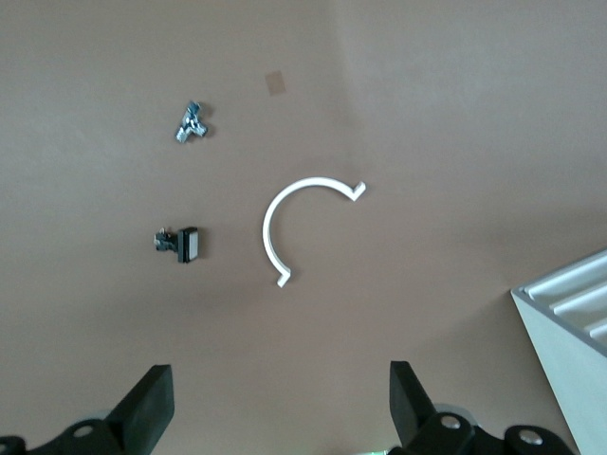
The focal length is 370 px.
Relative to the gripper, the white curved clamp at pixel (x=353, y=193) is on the right.
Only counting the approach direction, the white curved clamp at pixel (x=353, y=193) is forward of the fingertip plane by 38 centimeters.
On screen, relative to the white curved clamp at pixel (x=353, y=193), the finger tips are lower.
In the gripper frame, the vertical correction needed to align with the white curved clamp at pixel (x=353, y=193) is 8 centimeters up.
